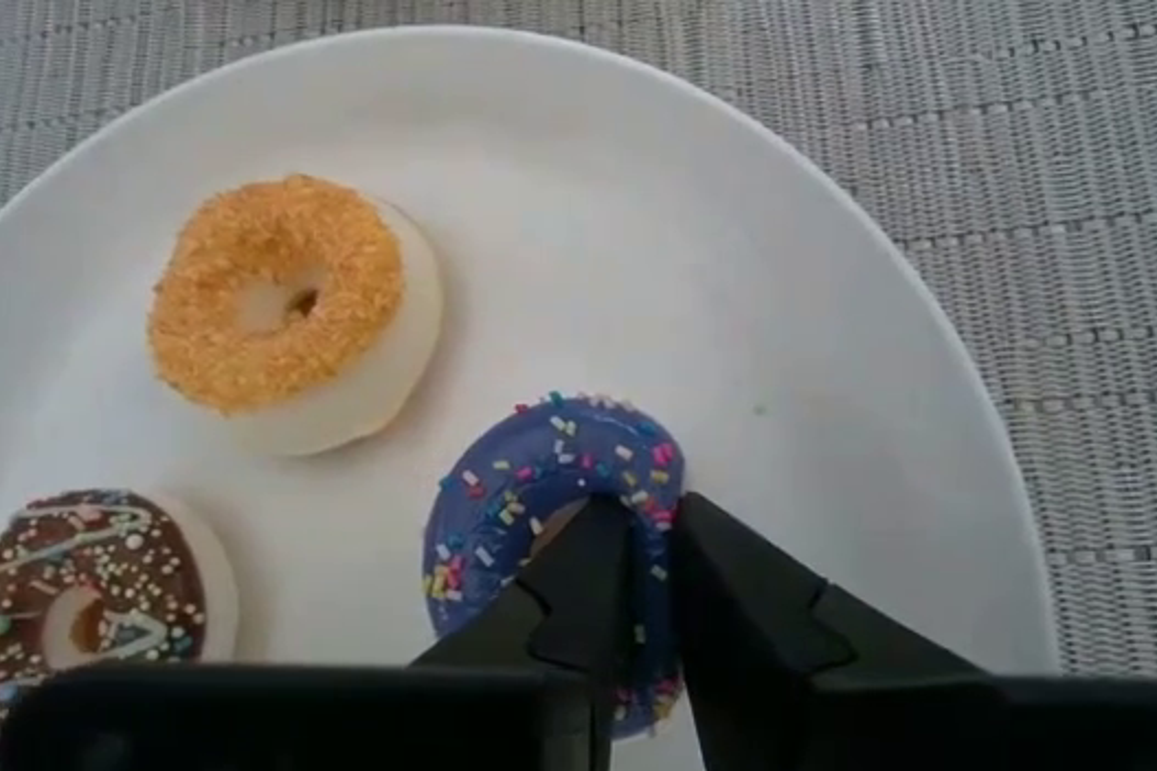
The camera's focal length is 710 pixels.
A crop window starts centred on the image; to bring it closer to the orange mini donut at column 297, row 295, should it slide left or right? left
To keep a tool well away from the purple mini donut at column 576, row 449, on which side of the orange mini donut at column 297, row 295 should it wait, right or left in the image? left
